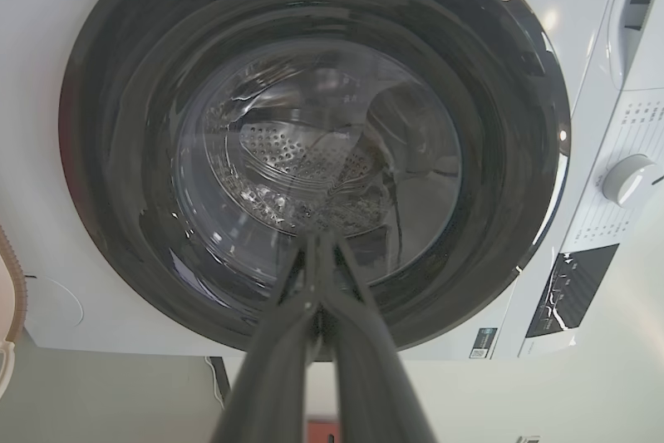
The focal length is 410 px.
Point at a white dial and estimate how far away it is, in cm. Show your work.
Pixel: (636, 174)
Endpoints: (615, 203), (648, 158)
Apparent span = sqrt((648 - 615)^2 + (203 - 158)^2) = 56 px
True span: about 5.7 cm
Distance = focal length * true span / apparent span = 410 * 5.7 / 56 = 41.7 cm
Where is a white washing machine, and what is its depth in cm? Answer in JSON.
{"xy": [219, 71], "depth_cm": 39.8}
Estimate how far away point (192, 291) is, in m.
0.50
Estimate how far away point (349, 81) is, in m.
0.41
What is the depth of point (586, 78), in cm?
39.1
